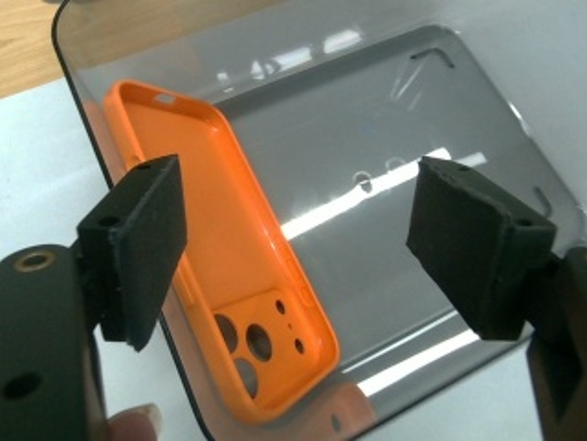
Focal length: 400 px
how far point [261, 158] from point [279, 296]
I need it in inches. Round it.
around 3 in

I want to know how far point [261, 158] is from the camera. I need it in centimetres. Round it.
around 23 cm

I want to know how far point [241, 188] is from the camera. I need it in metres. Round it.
around 0.22 m

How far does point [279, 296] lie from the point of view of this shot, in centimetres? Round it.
around 20 cm

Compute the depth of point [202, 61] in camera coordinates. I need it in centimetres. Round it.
around 25 cm

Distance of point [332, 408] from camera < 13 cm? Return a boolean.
false

